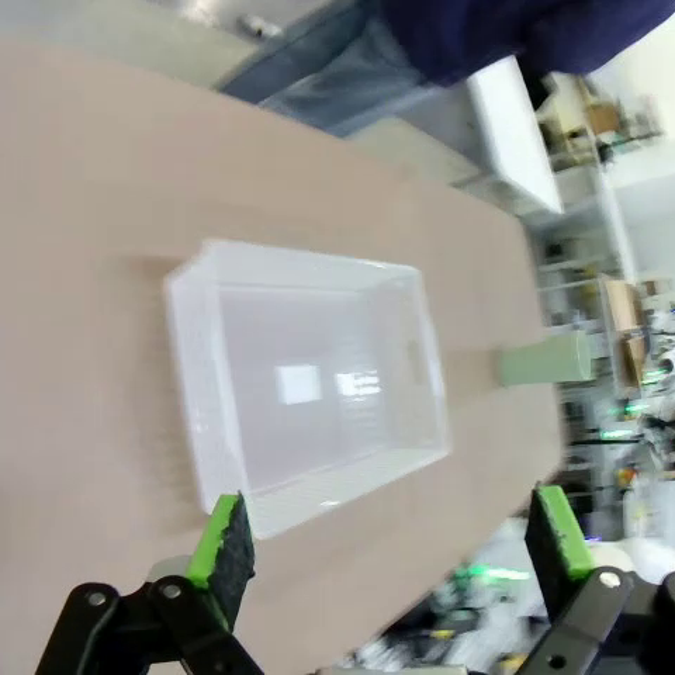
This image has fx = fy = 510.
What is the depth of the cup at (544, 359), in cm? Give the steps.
Physical span: about 7.1 cm
Edges: (543, 340), (546, 382)
Span in pixels = sqrt((546 - 543)^2 + (382 - 340)^2) = 42 px
Depth = focal length * physical span / span in pixels = 510 * 7.1 / 42 = 86.2 cm
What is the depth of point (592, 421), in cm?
230.1
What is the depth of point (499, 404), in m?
0.845
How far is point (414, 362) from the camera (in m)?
0.572
